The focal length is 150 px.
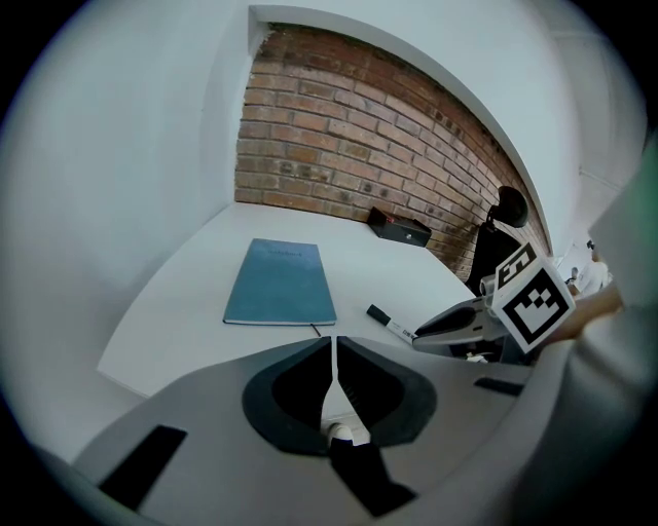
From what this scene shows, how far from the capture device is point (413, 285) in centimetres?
35.2

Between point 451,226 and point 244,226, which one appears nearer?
point 244,226

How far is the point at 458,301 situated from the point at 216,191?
762mm

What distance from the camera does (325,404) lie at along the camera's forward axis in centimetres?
12.6

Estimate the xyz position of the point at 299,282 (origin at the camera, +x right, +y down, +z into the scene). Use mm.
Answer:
(-53, 34, 254)

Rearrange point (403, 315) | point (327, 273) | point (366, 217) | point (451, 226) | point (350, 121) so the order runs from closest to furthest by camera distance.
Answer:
point (403, 315) → point (327, 273) → point (350, 121) → point (366, 217) → point (451, 226)

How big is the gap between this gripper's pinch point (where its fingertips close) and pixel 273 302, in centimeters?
13.2

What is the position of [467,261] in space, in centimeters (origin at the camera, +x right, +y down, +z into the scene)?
(105.0, -0.1, 98.0)

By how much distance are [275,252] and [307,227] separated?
0.192 m

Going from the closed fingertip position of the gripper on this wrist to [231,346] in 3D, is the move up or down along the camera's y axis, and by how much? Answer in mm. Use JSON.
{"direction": "down", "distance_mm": 45}

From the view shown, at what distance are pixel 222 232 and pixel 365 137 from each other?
568 mm

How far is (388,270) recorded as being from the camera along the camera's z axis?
0.376 metres

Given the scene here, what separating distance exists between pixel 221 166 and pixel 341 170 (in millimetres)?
412

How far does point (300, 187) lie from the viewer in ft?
1.788

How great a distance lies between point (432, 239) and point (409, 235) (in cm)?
35.1

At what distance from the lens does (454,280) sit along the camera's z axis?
1.439 ft

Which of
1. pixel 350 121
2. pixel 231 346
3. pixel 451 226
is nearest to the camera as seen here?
pixel 231 346

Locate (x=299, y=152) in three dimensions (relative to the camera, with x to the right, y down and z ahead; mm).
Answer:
(-111, -384, 475)

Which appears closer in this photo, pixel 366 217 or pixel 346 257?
pixel 346 257

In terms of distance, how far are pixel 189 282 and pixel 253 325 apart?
0.446 ft

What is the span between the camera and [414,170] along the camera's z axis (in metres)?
0.567

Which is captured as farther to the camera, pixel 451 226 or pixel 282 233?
pixel 451 226

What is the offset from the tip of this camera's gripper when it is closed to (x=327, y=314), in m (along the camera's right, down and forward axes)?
(-0.013, 0.022, 0.104)

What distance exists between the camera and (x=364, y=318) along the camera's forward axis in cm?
23.5

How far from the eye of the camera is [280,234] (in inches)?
15.42

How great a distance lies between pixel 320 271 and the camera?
0.290m

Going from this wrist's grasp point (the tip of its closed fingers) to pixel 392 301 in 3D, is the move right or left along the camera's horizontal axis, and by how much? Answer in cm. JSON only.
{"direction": "right", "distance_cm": 11.0}
